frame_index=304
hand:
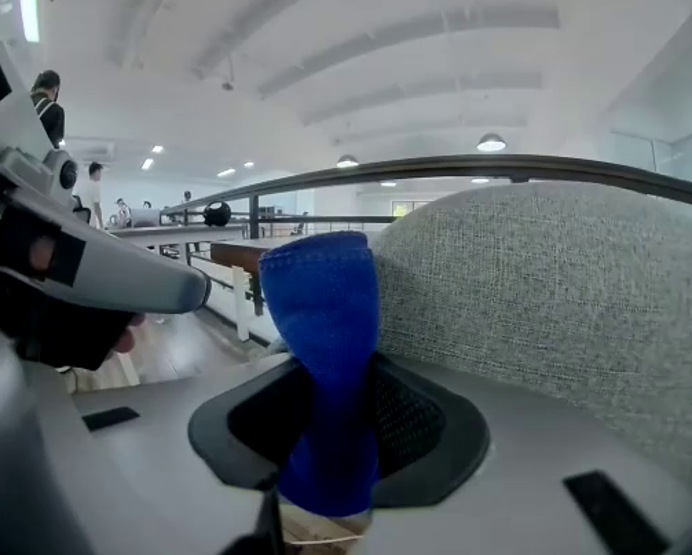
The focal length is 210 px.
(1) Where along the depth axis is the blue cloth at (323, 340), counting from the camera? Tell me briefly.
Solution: 0.09 metres.
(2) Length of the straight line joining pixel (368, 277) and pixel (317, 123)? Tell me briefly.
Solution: Looks like 6.02 metres.
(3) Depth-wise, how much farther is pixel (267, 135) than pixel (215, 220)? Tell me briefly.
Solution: by 3.20 metres
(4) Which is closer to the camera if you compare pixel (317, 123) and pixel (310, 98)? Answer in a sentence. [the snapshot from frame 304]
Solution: The nearer one is pixel (310, 98).
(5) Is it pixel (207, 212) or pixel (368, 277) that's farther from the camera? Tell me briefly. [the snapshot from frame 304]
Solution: Pixel (207, 212), by depth.
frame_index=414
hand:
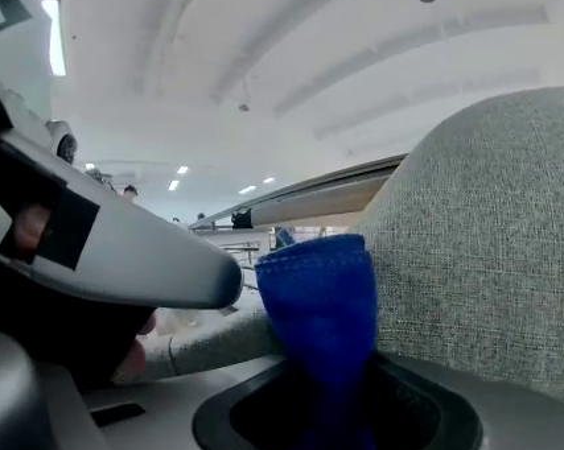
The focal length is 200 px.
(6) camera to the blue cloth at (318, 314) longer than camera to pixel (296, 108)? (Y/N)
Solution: N
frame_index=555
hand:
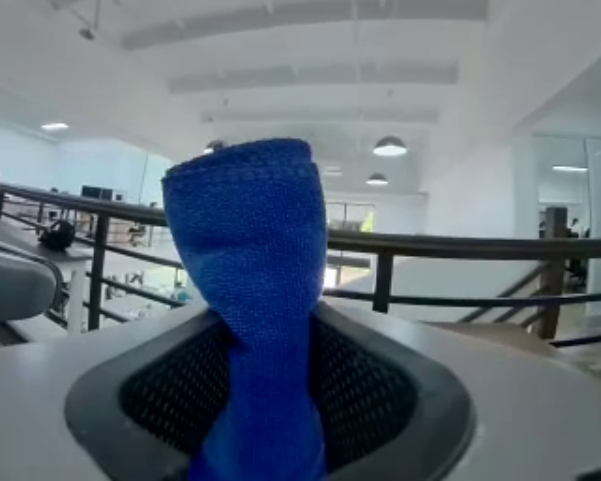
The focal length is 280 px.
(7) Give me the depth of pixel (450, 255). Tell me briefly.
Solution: Around 1.02 metres.
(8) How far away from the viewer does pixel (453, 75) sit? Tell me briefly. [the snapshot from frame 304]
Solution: 2.59 metres or so.
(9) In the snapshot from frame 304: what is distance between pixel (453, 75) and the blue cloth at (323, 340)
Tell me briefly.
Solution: Looks like 4.94 metres.
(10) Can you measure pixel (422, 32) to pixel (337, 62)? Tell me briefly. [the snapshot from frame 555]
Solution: 1.45 metres or so.
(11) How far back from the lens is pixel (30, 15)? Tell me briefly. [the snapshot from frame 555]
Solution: Looks like 1.99 metres.
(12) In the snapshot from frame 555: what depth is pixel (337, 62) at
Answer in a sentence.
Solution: It's about 4.06 metres away.
